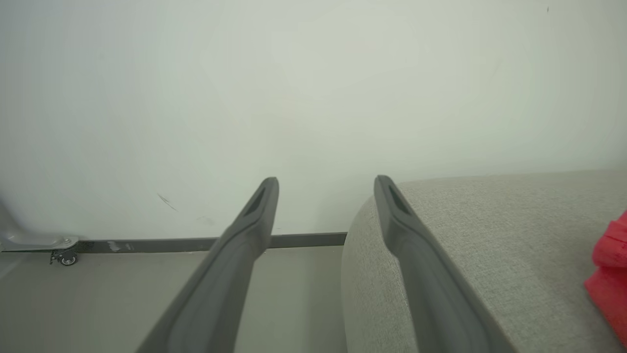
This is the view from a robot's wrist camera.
depth to pixel column 190, row 139 (mm) = 586
farther object (pixel column 321, row 143 | pixel column 280, row 225) = pixel column 280, row 225
pixel column 234, row 72 z distance from camera (mm) = 512
range to pixel column 64, row 58 (mm) = 491
pixel column 45, row 53 camera distance (mm) = 484
distance pixel column 280, row 225 to pixel column 288, row 112 (mm) = 330
distance from pixel column 190, row 139 to pixel column 234, row 72 (mm) = 196
pixel column 288, row 112 depth (from camera) (mm) = 556
